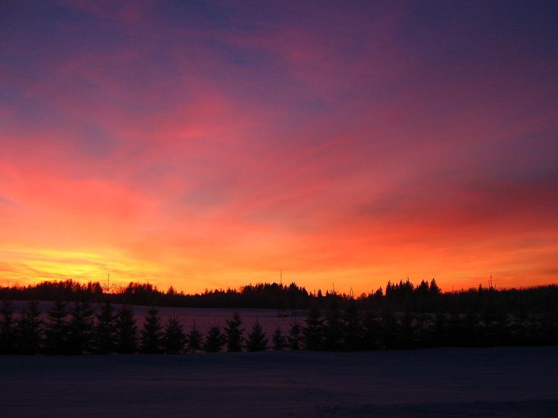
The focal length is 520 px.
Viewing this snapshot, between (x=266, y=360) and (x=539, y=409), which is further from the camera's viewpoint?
(x=266, y=360)

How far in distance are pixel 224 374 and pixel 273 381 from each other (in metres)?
2.49

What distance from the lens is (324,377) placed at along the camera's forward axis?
629 inches

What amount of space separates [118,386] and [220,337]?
12.0m

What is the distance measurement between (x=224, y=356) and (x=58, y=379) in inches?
304

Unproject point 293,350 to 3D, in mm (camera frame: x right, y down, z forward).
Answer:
(675, 6468, 23469)

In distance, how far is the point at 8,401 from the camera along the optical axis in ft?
36.2

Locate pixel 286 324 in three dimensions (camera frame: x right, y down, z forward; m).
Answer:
(0.69, 11.01, 49.19)

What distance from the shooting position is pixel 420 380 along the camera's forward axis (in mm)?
15305

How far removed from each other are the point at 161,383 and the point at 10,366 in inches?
288

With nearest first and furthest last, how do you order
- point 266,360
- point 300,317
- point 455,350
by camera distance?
1. point 266,360
2. point 455,350
3. point 300,317

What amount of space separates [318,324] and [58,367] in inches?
496

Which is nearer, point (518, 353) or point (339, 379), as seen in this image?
point (339, 379)

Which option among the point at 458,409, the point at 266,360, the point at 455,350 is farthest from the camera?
the point at 455,350

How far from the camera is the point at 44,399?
11.3 metres

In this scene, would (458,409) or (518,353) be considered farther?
(518,353)

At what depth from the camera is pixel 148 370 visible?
17594 mm

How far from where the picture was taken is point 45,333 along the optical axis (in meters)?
23.0

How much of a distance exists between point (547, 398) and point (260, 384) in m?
6.86

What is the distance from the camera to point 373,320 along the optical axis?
2598cm

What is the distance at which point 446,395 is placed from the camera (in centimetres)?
1201

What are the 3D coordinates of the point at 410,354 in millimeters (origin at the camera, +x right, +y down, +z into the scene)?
(6179, 6834, 24203)

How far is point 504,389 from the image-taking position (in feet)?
42.8
